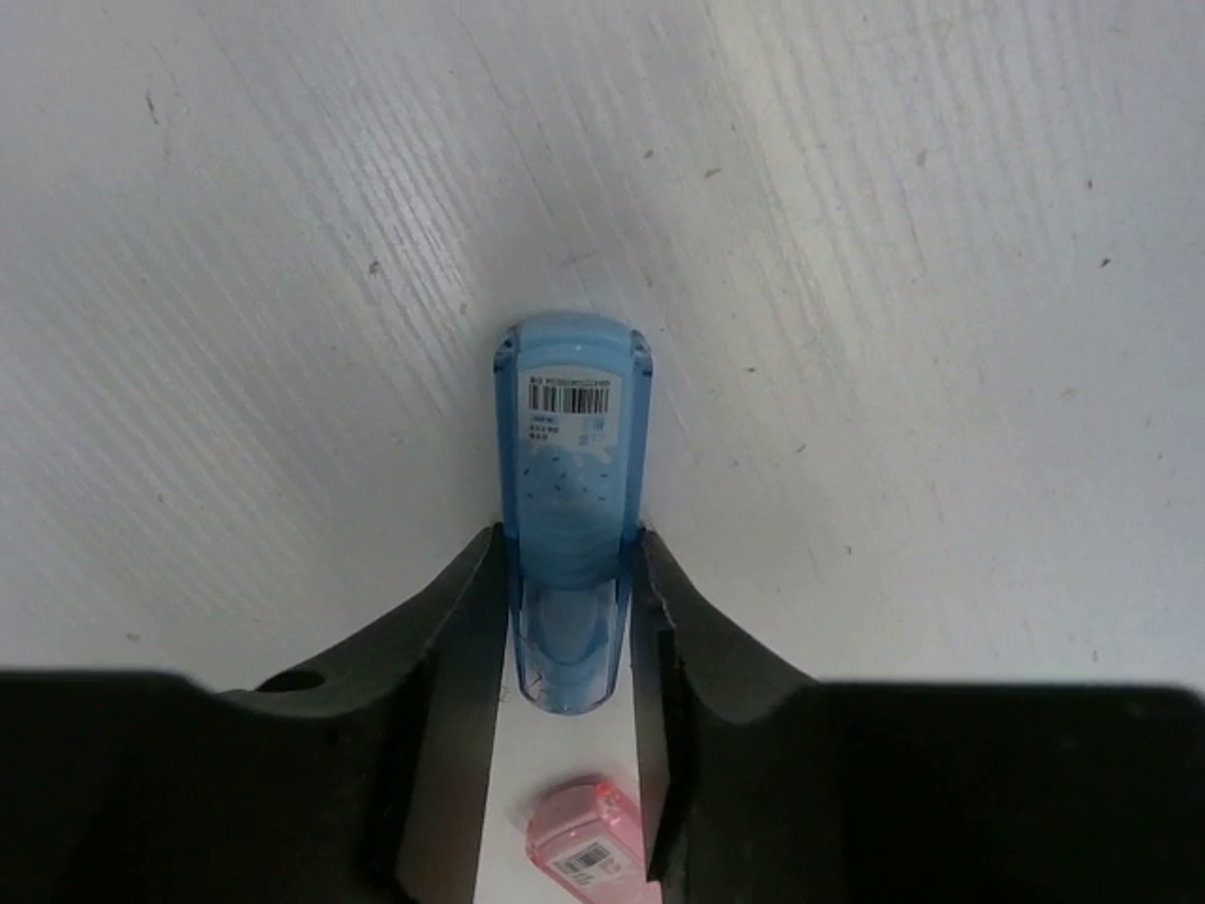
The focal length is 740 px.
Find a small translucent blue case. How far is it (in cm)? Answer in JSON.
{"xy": [571, 371], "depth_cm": 11.9}
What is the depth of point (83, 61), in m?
0.110
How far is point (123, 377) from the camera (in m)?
0.133
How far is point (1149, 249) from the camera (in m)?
0.122
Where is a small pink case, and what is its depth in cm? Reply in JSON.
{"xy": [584, 829], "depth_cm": 17.0}
